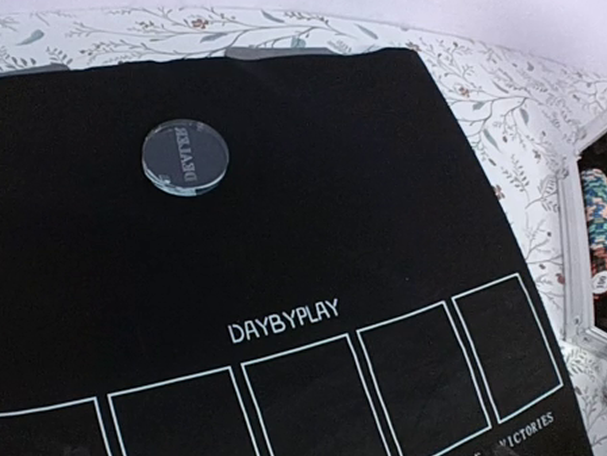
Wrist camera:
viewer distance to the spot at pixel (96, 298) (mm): 241
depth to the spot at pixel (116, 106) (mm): 310
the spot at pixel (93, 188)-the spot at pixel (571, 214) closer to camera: spot at pixel (93, 188)
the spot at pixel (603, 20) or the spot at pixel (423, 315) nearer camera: spot at pixel (423, 315)
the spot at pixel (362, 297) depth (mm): 297
